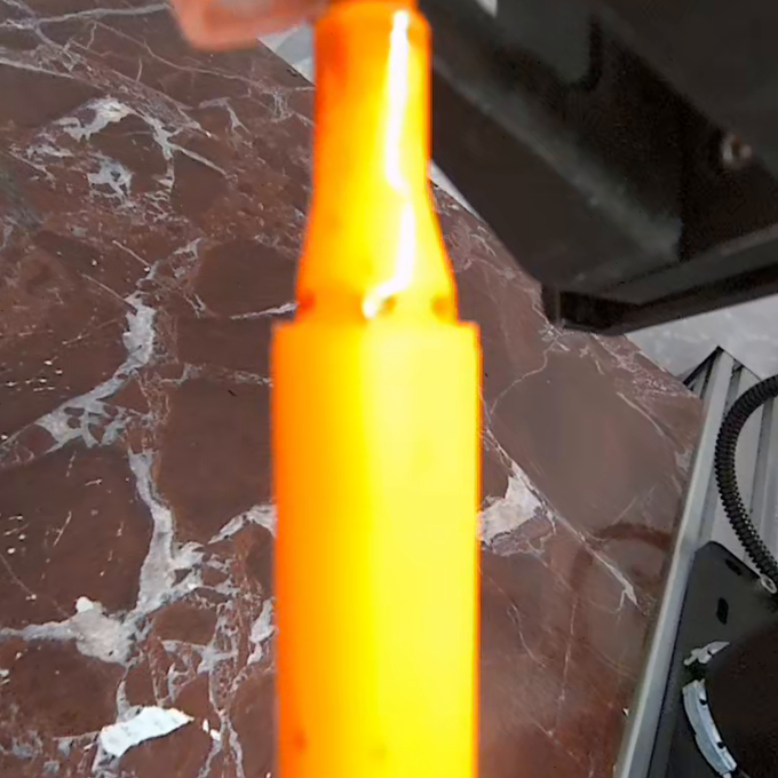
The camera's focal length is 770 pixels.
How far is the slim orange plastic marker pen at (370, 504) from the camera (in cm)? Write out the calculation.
Actual span ≈ 1.4 cm
Edge pixels: (276, 504), (479, 504)
Span in the image = 479 - 276 = 203 px
Distance = focal length × actual span / span in the image = 770 × 1.4 / 203 = 5.3 cm
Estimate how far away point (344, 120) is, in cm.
5.3
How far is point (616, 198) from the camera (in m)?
0.082
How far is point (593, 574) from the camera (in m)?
0.370
